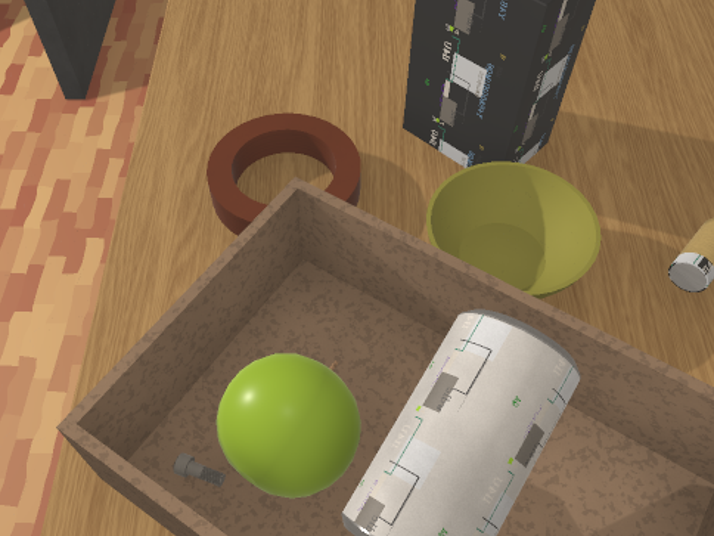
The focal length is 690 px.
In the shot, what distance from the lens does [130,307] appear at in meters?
0.458

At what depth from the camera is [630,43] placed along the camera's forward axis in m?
0.630

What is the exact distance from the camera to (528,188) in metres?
0.494

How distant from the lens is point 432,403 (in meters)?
0.315

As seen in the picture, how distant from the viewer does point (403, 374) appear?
16.91 inches

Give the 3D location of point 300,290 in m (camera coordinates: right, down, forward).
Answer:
(-0.039, 0.015, 0.466)

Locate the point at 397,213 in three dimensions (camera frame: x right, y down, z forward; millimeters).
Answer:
(29, -40, 511)

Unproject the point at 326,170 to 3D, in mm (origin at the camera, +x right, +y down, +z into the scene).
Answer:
(-24, -75, 535)

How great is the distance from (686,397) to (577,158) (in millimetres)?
243

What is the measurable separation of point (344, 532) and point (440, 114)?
30.6 cm

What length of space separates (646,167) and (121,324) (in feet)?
1.323

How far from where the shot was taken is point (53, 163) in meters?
1.842

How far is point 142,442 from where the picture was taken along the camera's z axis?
39.7 cm

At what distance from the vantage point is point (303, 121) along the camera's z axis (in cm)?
53.1

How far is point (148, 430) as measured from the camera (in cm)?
39.7
